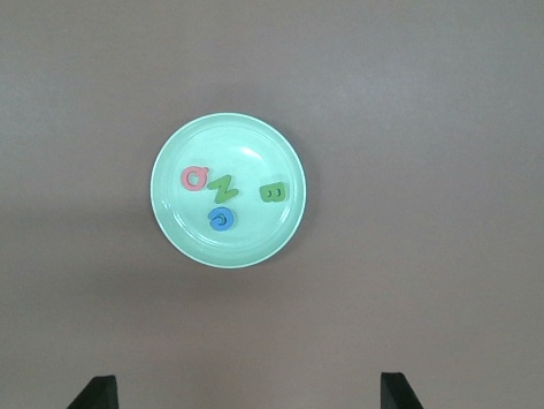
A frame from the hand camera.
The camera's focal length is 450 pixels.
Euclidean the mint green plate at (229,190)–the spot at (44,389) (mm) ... 403
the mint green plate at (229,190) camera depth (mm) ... 588
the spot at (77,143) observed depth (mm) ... 591
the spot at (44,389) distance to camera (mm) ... 640
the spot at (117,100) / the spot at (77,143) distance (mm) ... 79
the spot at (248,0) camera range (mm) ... 559
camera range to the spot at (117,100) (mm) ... 582
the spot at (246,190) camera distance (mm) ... 588
